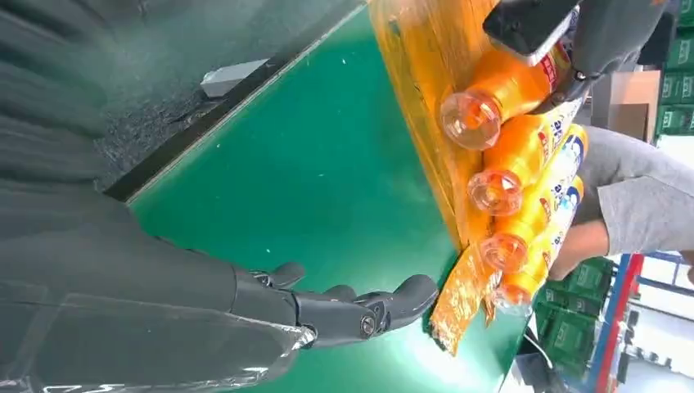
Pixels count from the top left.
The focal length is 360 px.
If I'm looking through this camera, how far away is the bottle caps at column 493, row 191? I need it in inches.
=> 15.9 in
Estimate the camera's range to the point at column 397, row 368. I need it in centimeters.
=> 40.6 cm
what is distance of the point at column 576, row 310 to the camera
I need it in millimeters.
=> 2386 mm
